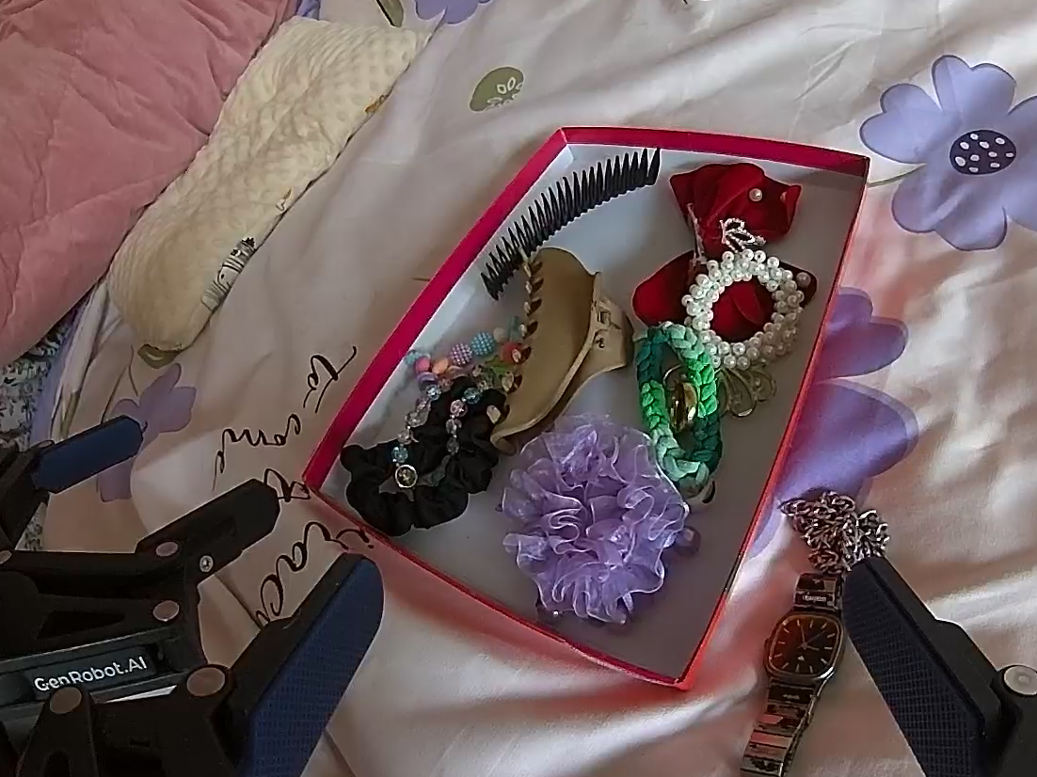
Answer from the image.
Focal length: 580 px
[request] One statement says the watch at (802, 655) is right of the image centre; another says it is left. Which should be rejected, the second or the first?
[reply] the second
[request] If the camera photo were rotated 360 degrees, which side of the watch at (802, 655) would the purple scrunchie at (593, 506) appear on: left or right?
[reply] left
